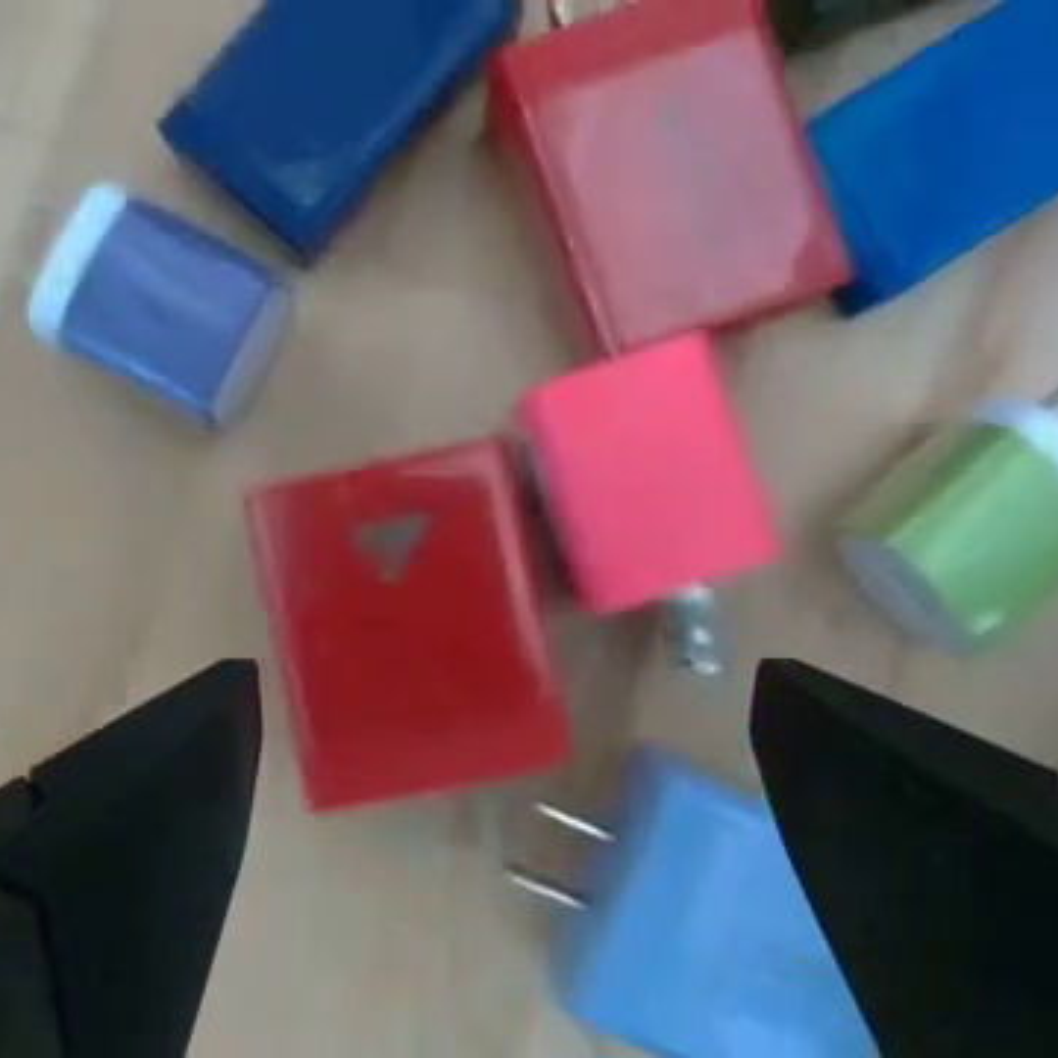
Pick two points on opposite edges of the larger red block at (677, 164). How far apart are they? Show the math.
Real size ≈ 4.2 cm
Edges: (543, 209), (797, 126)
Size in pixels = √((797 - 543)² + (209 - 126)²) = 267 px
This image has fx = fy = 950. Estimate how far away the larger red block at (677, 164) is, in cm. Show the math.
Depth = focal length · real size / size in pixels = 950 · 4.2 / 267 = 14.9 cm
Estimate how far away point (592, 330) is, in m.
0.150
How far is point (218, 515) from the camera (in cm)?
17.6
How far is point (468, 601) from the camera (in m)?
0.146
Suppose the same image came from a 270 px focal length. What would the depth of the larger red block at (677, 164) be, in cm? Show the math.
Depth = focal length · real size / size in pixels = 270 · 4.2 / 267 = 4.2 cm
